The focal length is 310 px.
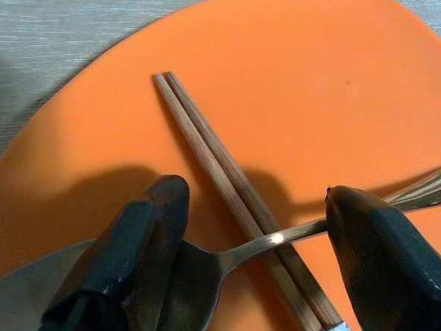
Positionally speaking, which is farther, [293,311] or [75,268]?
[293,311]

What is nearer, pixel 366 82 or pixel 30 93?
pixel 30 93

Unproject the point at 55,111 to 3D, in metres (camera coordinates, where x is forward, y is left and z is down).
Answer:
(0.113, 0.061, -0.020)

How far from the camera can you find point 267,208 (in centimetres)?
10.8

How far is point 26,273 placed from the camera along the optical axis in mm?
85

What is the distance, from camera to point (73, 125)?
113 millimetres

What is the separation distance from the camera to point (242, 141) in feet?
0.404

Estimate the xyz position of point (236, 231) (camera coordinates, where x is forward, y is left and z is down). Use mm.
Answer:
(110, -6, 24)

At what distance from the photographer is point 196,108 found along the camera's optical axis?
124mm

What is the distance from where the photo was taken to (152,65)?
131mm

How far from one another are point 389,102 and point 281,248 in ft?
0.322

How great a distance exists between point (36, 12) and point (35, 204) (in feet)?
0.326

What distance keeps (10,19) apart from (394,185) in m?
0.187

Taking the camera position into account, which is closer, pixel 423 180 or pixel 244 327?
pixel 244 327

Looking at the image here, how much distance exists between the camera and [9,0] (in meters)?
0.145

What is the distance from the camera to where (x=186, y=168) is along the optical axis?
11.8 centimetres

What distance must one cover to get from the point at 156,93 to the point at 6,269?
80 mm
